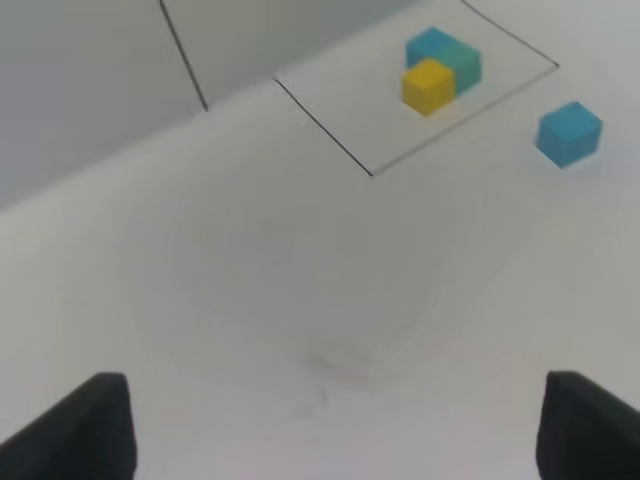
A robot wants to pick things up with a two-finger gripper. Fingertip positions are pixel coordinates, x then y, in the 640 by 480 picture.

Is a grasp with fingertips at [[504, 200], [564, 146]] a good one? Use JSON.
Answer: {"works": false, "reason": "finger_hits_object"}

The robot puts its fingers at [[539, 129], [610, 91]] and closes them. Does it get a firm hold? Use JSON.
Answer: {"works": false, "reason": "finger_hits_object"}

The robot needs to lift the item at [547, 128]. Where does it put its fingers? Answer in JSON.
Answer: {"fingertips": [[532, 161], [604, 120]]}

